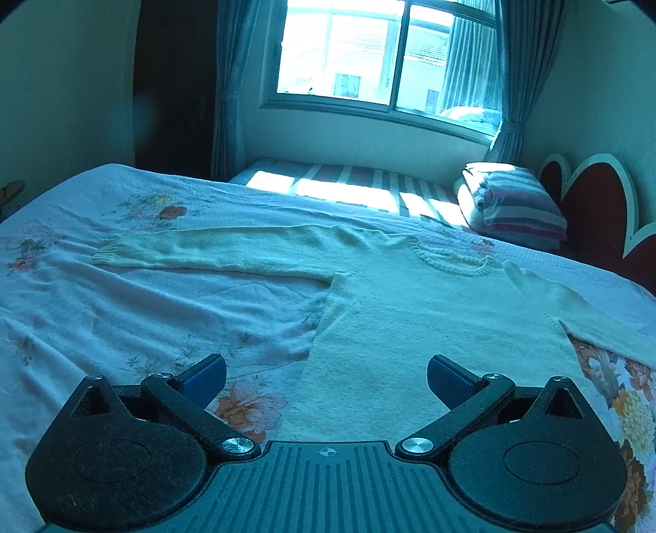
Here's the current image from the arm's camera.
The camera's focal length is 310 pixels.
Is there a cream knitted sweater in view? Answer in JSON.
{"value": true}
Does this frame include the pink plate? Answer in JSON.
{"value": false}
Point to a striped mattress. Answer in JSON.
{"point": [348, 181]}
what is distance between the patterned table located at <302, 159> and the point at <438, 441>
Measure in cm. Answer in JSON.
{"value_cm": null}
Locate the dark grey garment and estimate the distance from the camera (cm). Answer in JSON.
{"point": null, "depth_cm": null}
Give me the range from the camera to the folded striped quilt. Measure in cm. Answer in JSON.
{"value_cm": 122.2}
